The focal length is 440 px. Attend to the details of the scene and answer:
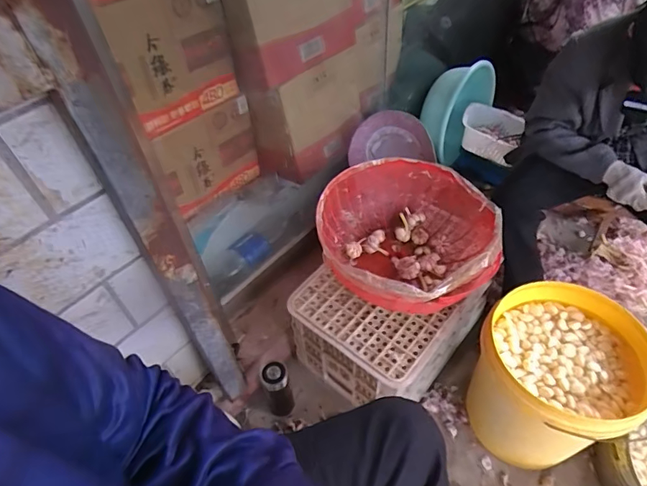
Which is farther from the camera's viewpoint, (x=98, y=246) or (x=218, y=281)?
(x=218, y=281)

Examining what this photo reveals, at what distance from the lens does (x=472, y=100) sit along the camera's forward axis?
1.975m

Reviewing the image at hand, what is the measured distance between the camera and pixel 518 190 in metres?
1.348

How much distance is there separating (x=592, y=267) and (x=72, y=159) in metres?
1.644

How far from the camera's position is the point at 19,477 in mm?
227

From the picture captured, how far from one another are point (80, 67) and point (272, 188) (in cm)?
103.8

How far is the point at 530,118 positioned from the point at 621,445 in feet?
3.206

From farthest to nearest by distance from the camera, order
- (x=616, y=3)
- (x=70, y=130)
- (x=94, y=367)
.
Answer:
(x=616, y=3), (x=70, y=130), (x=94, y=367)

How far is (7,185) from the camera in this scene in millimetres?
538

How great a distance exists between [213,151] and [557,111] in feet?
3.669

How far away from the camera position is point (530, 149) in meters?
1.496

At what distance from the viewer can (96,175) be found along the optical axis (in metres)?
0.621

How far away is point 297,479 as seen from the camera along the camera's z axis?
34.6 centimetres

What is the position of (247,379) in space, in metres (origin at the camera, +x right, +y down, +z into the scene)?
(-0.216, 0.391, 1.246)

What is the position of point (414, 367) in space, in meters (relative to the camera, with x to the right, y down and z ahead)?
(0.211, 0.288, 1.009)

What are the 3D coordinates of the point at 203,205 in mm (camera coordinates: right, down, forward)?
(-398, -125, 1445)

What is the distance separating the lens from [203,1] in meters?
1.354

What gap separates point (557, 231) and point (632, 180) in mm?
659

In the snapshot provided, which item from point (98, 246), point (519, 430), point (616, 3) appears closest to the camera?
point (98, 246)

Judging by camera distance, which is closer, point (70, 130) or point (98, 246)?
point (70, 130)

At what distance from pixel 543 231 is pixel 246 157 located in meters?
1.272

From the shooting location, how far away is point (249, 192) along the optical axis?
1.551 m
